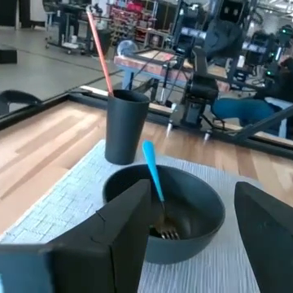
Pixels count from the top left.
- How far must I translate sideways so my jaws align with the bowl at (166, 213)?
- Left: 2 cm
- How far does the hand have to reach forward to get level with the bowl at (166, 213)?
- About 23 cm
